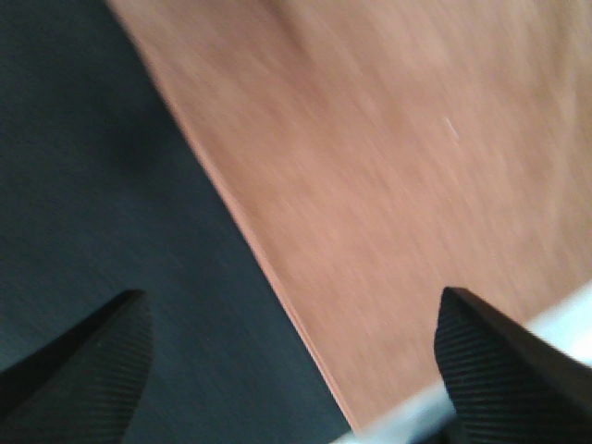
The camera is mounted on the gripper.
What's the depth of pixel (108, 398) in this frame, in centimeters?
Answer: The camera is separated from pixel (108, 398) by 9.5 cm.
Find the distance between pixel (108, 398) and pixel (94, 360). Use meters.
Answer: Straight-line distance, pixel (108, 398) to pixel (94, 360): 0.012 m.
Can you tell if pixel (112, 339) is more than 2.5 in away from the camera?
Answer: yes
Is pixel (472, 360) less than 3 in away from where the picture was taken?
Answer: no
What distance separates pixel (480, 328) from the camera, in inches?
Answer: Pixel (480, 328) has a depth from the camera of 3.8 in.
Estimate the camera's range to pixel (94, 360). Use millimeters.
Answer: Seen from the camera, pixel (94, 360) lies at a depth of 88 mm.
